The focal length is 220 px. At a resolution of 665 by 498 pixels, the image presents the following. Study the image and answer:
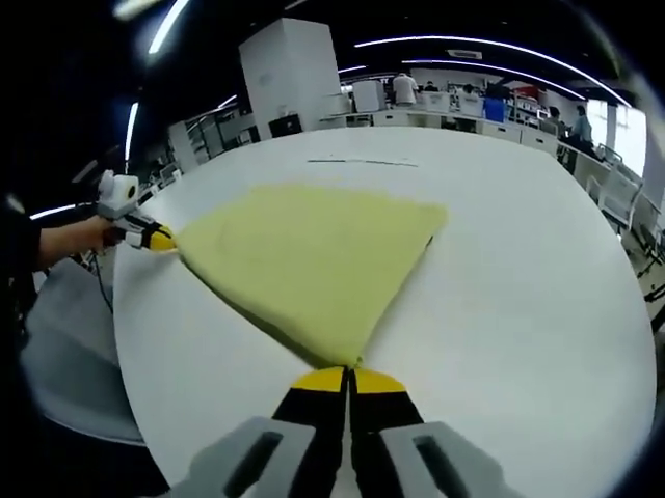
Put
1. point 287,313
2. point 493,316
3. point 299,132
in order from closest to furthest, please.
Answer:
point 493,316 < point 287,313 < point 299,132

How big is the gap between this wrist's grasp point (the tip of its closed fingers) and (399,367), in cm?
2.6

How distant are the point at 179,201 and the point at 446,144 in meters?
0.863

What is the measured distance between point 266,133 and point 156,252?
3334 millimetres

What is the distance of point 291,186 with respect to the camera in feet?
1.232

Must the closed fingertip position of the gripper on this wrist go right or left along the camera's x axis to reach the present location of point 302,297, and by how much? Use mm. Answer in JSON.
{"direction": "left", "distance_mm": 42}

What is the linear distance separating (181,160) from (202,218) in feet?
20.214

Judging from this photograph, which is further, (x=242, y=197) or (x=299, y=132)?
(x=299, y=132)

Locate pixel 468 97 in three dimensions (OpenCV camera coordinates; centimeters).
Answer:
(122.7, -163.6, 139.7)

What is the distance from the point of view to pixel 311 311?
0.519ft

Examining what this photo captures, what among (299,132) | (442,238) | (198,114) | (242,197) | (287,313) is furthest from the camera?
(198,114)

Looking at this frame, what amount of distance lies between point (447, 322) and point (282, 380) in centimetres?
11.9

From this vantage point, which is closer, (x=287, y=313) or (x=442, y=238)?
(x=287, y=313)

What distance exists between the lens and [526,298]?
5.06 inches

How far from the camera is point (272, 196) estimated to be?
0.349 meters

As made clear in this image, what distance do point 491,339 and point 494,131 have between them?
2214mm

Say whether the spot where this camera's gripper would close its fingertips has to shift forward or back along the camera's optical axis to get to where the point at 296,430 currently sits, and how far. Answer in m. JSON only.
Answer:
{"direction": "back", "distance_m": 0.074}

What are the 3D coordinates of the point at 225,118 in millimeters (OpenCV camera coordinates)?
(-3114, -3904, 4289)

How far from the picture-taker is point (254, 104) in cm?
258.3

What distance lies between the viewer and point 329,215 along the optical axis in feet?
0.865

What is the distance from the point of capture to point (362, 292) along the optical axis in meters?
0.156

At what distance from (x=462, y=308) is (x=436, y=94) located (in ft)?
7.835

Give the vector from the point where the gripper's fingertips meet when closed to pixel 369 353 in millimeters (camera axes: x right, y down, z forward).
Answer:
(6, 2, 4)

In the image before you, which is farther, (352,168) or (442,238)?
(352,168)

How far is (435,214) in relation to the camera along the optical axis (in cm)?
23.8

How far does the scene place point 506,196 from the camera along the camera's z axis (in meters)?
0.251

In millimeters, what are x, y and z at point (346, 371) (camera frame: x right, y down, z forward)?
(2, 60, 111)
